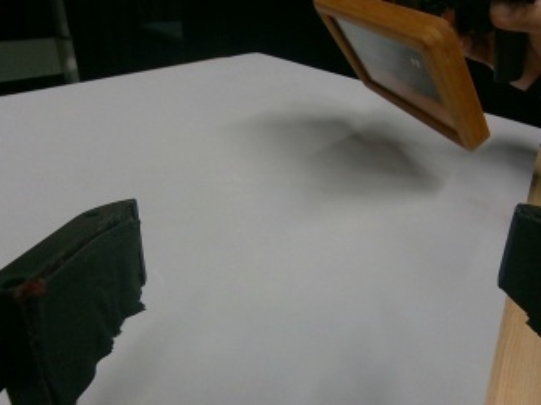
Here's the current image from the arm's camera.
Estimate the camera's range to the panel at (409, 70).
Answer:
27.4 centimeters.
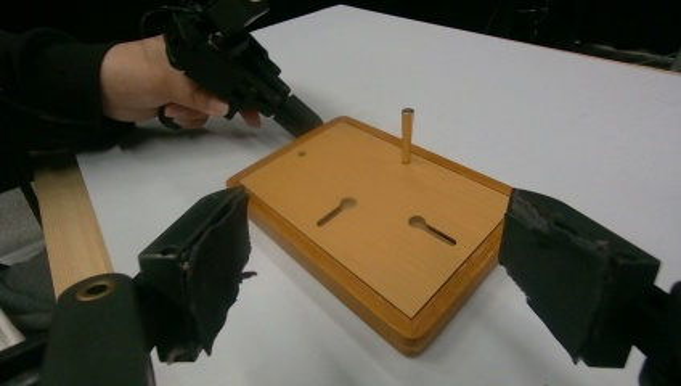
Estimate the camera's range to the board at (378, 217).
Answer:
20.8 centimeters.
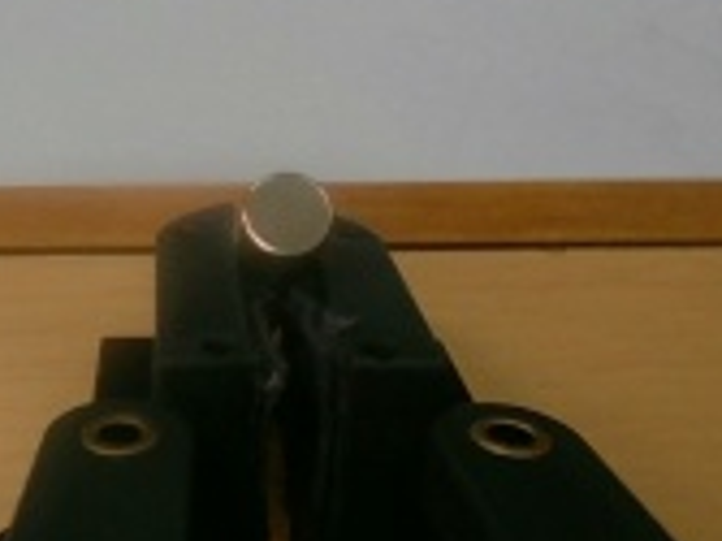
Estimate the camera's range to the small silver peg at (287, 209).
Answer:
9.9 centimeters.
